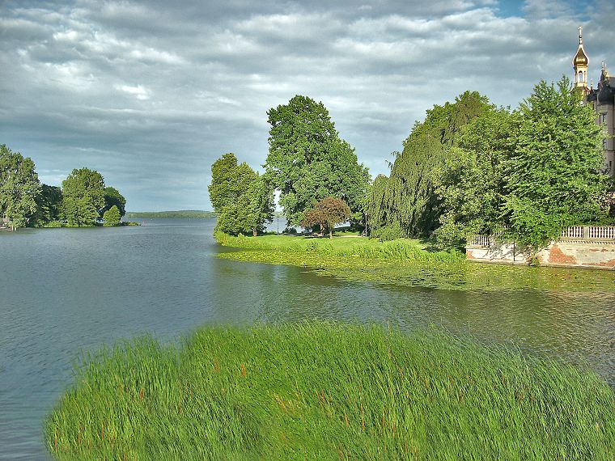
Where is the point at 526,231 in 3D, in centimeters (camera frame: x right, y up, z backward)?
(1356, -8, -2966)

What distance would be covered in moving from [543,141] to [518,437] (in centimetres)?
2586

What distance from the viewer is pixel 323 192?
49.6 meters

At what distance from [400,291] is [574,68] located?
5202 centimetres

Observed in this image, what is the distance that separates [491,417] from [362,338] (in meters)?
3.74

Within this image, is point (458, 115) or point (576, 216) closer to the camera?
point (576, 216)

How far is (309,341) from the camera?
32.7ft

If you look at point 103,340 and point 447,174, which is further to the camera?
point 447,174

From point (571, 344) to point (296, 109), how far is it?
4396 cm

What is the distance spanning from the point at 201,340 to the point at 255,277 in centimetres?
1796

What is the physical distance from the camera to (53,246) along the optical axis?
2114 inches

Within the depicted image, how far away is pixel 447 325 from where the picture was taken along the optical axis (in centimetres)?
1545

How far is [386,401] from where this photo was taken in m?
7.24

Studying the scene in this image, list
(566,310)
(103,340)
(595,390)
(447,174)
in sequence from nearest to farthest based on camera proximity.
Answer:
(595,390), (103,340), (566,310), (447,174)

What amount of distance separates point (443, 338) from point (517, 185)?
808 inches

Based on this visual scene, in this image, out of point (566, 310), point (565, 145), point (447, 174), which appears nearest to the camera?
point (566, 310)

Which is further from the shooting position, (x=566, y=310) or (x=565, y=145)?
(x=565, y=145)

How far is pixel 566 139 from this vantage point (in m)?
27.8

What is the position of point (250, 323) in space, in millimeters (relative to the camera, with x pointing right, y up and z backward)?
(-1921, -3120, -16125)

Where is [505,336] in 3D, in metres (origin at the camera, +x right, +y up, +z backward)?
(5.77, -3.08, -13.95)

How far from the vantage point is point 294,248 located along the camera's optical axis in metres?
43.3

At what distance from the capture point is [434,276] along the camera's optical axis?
2652 cm

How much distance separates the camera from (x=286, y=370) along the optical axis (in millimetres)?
8773
